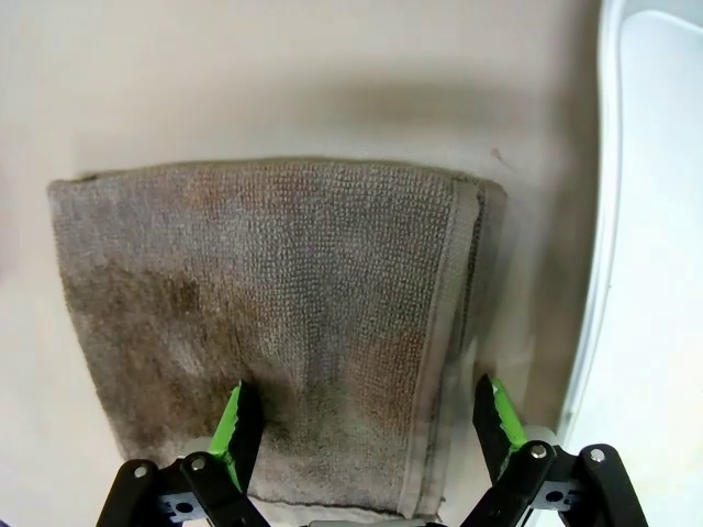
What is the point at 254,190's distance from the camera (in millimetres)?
115

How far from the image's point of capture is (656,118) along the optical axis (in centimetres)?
10.6

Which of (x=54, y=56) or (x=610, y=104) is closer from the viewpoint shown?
(x=610, y=104)

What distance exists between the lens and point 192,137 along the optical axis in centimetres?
12.9

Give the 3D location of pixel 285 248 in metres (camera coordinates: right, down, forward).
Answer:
(-0.020, -0.007, 0.120)

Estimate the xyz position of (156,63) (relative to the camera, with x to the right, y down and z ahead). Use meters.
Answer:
(-0.072, -0.076, 0.121)

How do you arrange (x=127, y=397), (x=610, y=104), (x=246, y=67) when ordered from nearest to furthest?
1. (x=610, y=104)
2. (x=246, y=67)
3. (x=127, y=397)

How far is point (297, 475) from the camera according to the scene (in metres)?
0.151

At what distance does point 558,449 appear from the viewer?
0.302ft

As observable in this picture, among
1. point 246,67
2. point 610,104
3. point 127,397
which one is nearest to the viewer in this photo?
point 610,104

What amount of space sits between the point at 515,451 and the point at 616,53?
128mm

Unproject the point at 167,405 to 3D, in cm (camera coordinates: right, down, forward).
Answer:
(-7.8, 5.7, 15.1)

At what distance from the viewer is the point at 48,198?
0.138 metres

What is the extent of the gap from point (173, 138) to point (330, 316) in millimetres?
85

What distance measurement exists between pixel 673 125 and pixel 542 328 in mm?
93

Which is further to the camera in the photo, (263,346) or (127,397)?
(127,397)

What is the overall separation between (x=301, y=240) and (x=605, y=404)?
140 millimetres

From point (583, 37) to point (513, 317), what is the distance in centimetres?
10.3

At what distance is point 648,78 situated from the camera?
102mm

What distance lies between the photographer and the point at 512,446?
0.310ft

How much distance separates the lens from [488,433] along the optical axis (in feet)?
0.366

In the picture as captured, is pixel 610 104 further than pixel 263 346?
No

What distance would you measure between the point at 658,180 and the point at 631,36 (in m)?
0.053
